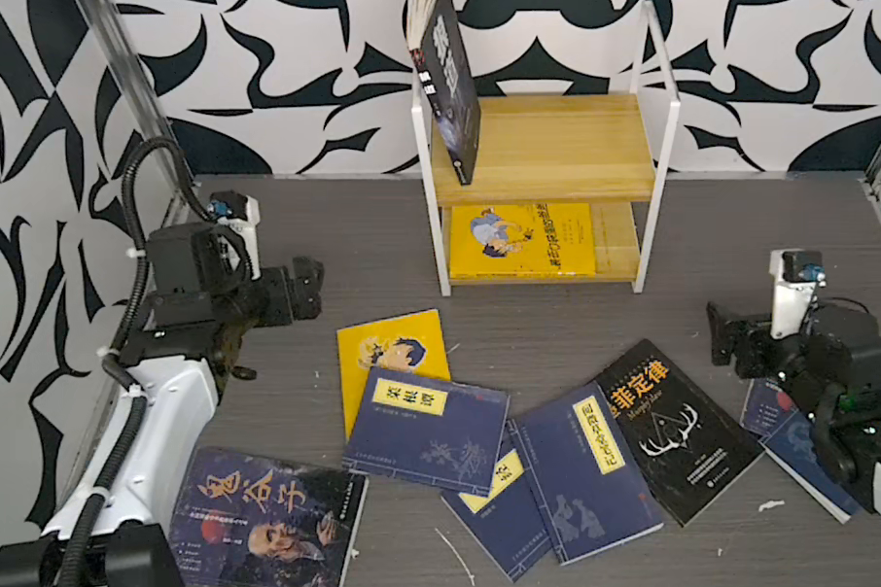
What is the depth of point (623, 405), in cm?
96.0
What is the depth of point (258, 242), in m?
0.778
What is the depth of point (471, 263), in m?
1.066
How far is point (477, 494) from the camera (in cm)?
88.3
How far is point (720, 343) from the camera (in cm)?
79.2
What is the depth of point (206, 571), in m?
0.826
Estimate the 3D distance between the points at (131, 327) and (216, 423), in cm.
12.6
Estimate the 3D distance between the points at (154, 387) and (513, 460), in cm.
47.7
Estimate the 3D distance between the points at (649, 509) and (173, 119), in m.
0.948
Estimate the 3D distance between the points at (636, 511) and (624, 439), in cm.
8.5
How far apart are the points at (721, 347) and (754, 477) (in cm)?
22.3
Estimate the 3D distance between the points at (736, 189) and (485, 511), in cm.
71.1
